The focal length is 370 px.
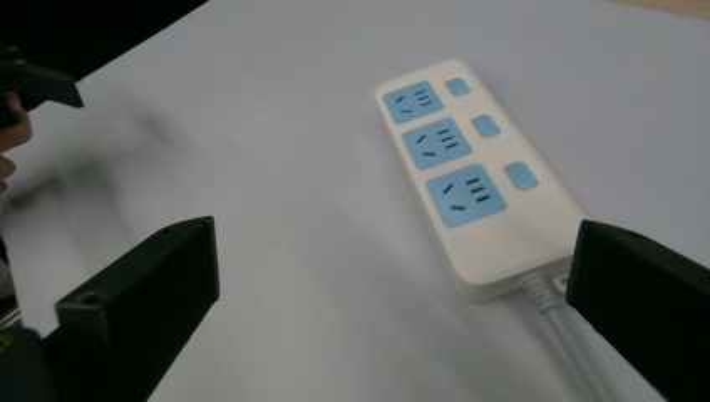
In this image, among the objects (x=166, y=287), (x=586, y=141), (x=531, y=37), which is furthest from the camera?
(x=531, y=37)

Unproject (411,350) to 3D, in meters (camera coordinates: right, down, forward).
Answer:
(0.030, 0.078, 0.189)

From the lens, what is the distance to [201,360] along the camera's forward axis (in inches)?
8.49

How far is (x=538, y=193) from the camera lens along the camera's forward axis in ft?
0.619

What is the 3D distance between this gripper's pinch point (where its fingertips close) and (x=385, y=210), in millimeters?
128

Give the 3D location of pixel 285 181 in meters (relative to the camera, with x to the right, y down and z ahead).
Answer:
(-0.052, -0.014, 0.276)

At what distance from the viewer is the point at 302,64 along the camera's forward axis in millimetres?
357

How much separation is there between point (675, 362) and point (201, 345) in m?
0.224

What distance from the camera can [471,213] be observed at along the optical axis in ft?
0.627

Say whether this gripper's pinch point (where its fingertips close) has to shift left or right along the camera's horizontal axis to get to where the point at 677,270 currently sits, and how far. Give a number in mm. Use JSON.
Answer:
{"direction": "right", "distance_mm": 52}

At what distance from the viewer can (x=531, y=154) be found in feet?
0.666

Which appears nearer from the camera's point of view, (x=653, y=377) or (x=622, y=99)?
(x=653, y=377)

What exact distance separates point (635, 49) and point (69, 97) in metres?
0.425

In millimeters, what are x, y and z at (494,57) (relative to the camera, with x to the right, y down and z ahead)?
(114, -116, 294)

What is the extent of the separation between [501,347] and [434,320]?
35 millimetres

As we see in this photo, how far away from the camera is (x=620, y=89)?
246mm

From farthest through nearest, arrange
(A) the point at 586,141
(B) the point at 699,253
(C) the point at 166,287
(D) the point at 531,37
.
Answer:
1. (D) the point at 531,37
2. (A) the point at 586,141
3. (B) the point at 699,253
4. (C) the point at 166,287

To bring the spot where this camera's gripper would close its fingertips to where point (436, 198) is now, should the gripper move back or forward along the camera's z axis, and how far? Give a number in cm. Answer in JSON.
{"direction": "forward", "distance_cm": 8.9}

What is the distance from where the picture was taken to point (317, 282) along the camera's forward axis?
225 mm

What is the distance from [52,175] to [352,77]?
314 mm

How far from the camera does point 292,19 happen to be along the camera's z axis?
1.352ft

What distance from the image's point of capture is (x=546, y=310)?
6.64 inches

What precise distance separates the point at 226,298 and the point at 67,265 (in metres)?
0.155

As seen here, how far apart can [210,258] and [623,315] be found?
0.095 metres

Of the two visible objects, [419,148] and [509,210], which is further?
[419,148]

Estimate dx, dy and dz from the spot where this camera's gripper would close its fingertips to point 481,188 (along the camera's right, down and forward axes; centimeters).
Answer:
(6.0, -1.3, 8.6)

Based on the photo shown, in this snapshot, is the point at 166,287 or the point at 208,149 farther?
the point at 208,149
